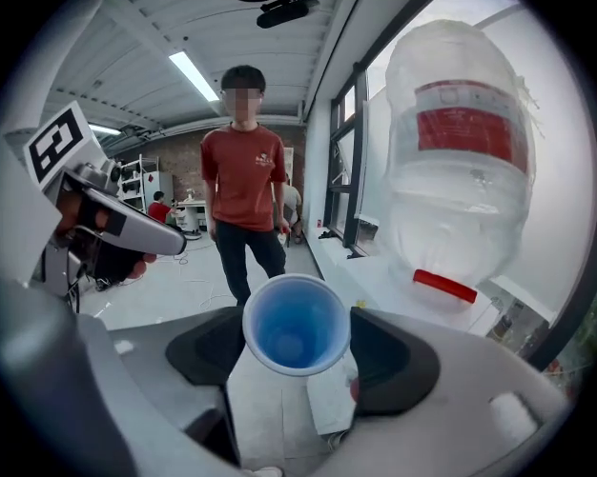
Looking at this photo, what's the depth of the red shirt at (x=245, y=174)?
65.9 cm.
The spot at (x=393, y=244) is how far from the camera?
22.3 cm.
Is the spot at (x=291, y=129) less than 620 cm from the camera? Reply YES or NO.
YES.
How much distance separates the camera from the spot at (x=233, y=141)?
59.3 cm.
Is the camera more than 12 cm away from the spot at (x=356, y=330)? Reply YES or NO.
NO.
Could you figure out which of the spot at (x=200, y=116) and the spot at (x=201, y=310) is farther away?
The spot at (x=200, y=116).
Distance of the spot at (x=201, y=266) from the lens?
173.0 cm.
